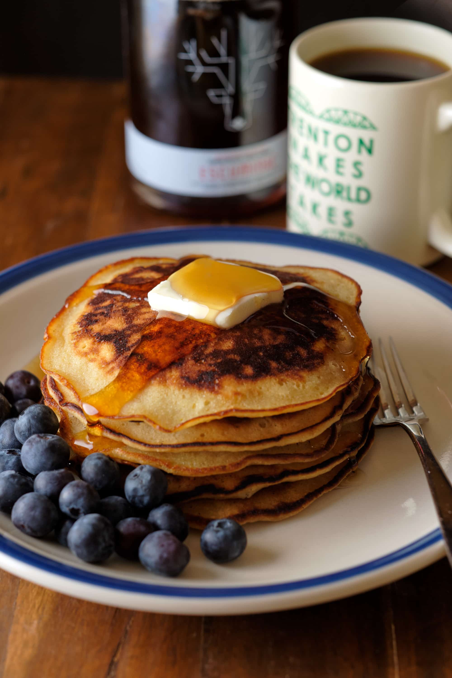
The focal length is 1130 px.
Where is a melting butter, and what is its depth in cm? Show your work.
Pixel: (215, 293)
Endpoints: (148, 295), (283, 290)
Size in the image = sqrt((283 - 148)**2 + (295 - 290)**2) = 135 px
Actual size ~ 5.3 cm
Distance = focal length * actual size / size in the image = 1130 * 5.3 / 135 = 44.4 cm
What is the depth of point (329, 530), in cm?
40.9
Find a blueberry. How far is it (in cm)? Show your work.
Pixel: (163, 554)
Endpoints: (141, 543), (186, 565)
Size in the image = sqrt((186 - 141)**2 + (565 - 543)**2) = 50 px
Actual size ~ 1.7 cm
Distance = focal length * actual size / size in the image = 1130 * 1.7 / 50 = 38.4 cm
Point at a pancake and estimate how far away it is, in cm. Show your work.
Pixel: (228, 425)
Endpoints: (63, 409), (369, 406)
Size in the image = sqrt((369 - 63)**2 + (409 - 406)**2) = 306 px
Actual size ~ 11.2 cm
Distance = focal length * actual size / size in the image = 1130 * 11.2 / 306 = 41.4 cm
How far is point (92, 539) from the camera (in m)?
0.382
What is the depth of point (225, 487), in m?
0.412
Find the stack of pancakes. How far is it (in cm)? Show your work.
Pixel: (217, 390)
Endpoints: (41, 358), (374, 415)
Size in the image = sqrt((374 - 41)**2 + (415 - 358)**2) = 338 px
Actual size ~ 12.7 cm
Distance = focal length * actual size / size in the image = 1130 * 12.7 / 338 = 42.5 cm
